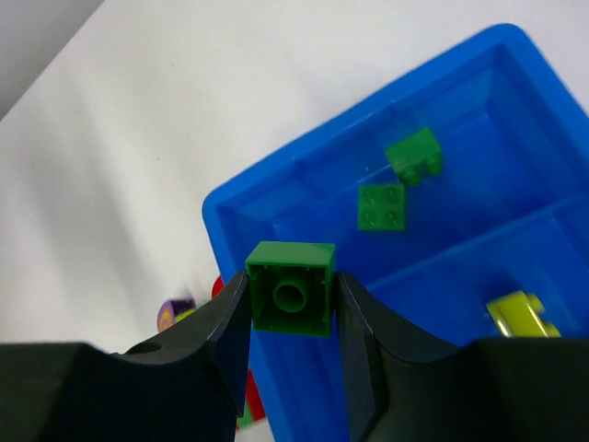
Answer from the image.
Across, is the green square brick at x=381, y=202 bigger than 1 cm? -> Yes
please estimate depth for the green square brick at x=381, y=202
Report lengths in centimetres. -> Approx. 24.4 cm
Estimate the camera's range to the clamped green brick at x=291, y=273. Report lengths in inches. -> Approx. 5.4 in
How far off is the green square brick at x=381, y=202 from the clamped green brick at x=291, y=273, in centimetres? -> Approx. 12.5 cm
